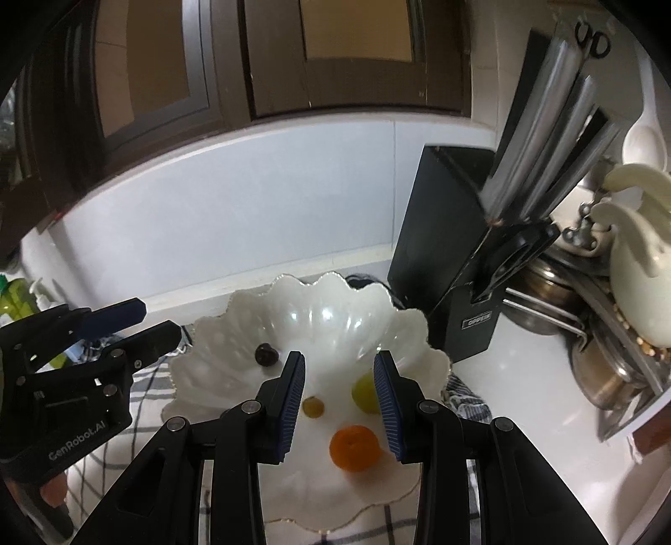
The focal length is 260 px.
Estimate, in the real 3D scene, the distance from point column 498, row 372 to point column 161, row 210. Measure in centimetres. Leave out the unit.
47.7
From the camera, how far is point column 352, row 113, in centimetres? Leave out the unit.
30.7
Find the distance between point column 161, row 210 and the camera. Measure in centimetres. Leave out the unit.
26.6
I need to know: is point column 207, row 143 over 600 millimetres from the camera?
no
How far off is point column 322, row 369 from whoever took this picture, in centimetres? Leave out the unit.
29.4
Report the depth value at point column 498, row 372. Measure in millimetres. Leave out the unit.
268
